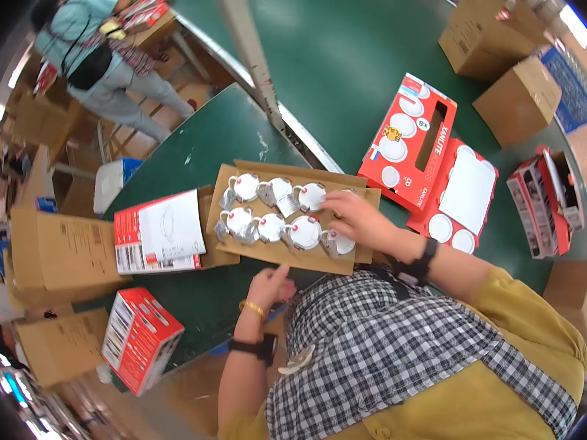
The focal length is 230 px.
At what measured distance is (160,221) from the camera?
0.49 metres

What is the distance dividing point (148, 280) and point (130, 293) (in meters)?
0.10

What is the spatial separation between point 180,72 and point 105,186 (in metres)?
1.25

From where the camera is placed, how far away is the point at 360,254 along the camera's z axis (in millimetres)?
476

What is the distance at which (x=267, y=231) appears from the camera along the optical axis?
49.0cm

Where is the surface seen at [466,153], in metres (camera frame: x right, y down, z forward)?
(0.484, -0.189, 0.475)

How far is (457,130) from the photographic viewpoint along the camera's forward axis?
1.942ft

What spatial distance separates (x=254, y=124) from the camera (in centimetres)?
55.8

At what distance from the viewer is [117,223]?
0.51 m

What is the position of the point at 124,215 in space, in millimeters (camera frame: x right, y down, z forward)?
(-486, -12, 513)

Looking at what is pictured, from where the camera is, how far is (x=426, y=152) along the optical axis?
0.47 m

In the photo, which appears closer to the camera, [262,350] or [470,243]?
[262,350]

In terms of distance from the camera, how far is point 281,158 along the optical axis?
1.777ft

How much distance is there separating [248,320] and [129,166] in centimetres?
100.2

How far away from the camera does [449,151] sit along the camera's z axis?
0.48 m

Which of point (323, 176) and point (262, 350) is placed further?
point (323, 176)

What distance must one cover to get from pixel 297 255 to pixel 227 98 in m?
0.49

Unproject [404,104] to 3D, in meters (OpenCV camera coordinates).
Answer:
(0.291, -0.308, 0.489)

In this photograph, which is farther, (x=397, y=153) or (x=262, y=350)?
(x=397, y=153)

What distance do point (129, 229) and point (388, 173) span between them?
0.69 meters

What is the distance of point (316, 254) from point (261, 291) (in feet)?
0.49
